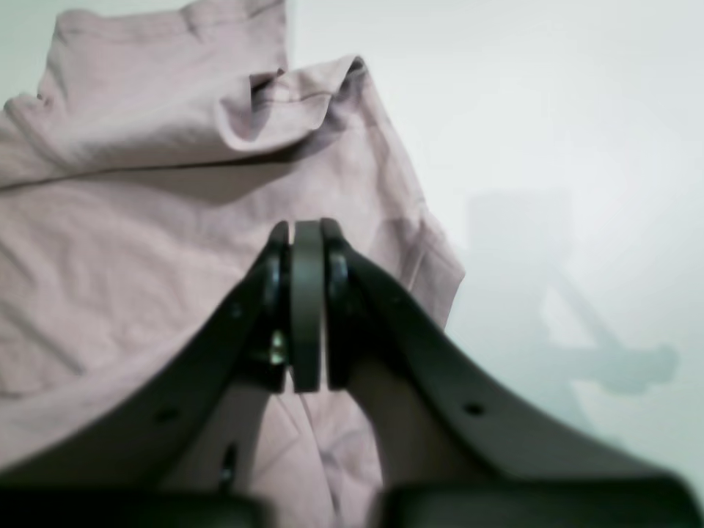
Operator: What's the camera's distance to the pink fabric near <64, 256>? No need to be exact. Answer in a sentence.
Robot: Seen from the camera, the pink fabric near <64, 256> lies at a depth of 24 cm.
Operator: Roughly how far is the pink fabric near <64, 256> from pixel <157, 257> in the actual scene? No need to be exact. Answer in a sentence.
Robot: The actual distance between the pink fabric near <64, 256> and pixel <157, 257> is close to 6 cm.
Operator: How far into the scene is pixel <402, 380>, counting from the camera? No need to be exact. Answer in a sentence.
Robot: From the lens, pixel <402, 380> is about 7 cm away.
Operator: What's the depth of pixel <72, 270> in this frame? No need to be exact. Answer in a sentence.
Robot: The camera sees pixel <72, 270> at a depth of 24 cm.
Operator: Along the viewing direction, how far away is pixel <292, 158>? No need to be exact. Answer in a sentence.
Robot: From the lens, pixel <292, 158> is about 24 cm away.
